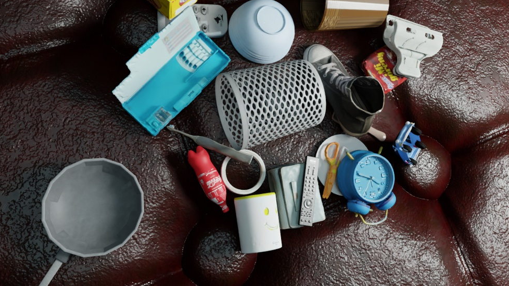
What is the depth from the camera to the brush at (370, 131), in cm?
108.1
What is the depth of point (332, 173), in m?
1.020
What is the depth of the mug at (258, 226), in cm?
93.7
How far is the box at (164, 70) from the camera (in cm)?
96.4
